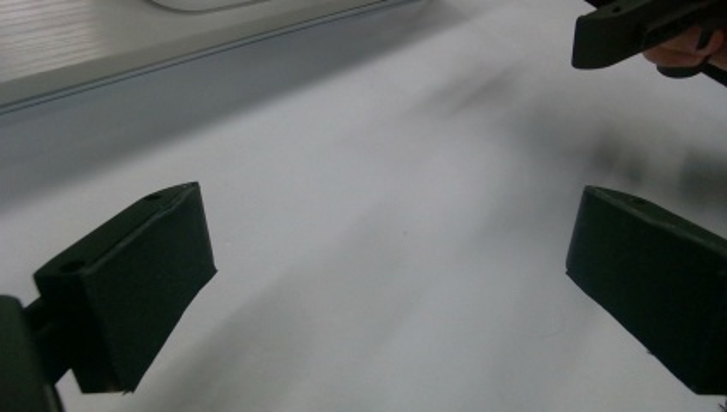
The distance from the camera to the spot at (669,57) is 21.1 centimeters.
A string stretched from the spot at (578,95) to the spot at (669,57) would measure 9.3 centimeters.
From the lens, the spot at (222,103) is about 18.5 centimeters away.
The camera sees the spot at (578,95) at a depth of 30.4 centimeters.
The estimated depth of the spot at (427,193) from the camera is 19.3 centimeters.
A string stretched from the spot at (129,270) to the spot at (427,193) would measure 15.3 centimeters.
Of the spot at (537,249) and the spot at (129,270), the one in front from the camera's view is the spot at (129,270).
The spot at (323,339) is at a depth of 13.5 centimeters.
